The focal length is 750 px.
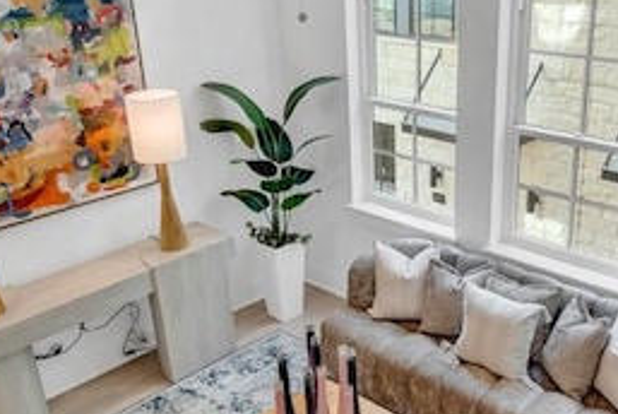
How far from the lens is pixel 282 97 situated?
4.84m

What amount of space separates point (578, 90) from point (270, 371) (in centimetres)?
220

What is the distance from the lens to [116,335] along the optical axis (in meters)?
4.34

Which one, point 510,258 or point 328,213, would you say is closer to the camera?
point 510,258

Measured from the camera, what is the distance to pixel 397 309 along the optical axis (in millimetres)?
3796

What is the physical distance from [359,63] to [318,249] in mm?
1288

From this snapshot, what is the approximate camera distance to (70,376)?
13.8 ft

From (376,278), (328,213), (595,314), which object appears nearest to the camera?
(595,314)

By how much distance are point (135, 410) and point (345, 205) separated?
5.64 feet

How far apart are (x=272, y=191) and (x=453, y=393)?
1697mm

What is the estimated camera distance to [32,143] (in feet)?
12.5

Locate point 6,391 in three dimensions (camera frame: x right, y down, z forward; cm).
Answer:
(-138, 86, 362)

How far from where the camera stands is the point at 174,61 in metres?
4.28

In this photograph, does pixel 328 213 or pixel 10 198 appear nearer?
pixel 10 198

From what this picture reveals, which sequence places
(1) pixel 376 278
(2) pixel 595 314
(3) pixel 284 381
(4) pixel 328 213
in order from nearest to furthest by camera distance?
(3) pixel 284 381 → (2) pixel 595 314 → (1) pixel 376 278 → (4) pixel 328 213

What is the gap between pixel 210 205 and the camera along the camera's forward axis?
15.3ft

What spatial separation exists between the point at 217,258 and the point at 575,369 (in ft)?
6.66

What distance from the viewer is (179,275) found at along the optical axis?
4.09 m

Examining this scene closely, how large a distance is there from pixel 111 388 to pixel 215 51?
1955 mm

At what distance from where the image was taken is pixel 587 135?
350cm

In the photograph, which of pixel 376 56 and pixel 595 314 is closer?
pixel 595 314

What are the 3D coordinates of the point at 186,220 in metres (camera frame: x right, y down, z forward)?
(-0.70, 0.09, 4.55)

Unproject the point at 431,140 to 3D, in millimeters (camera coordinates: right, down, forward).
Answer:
(705, -367, 4233)
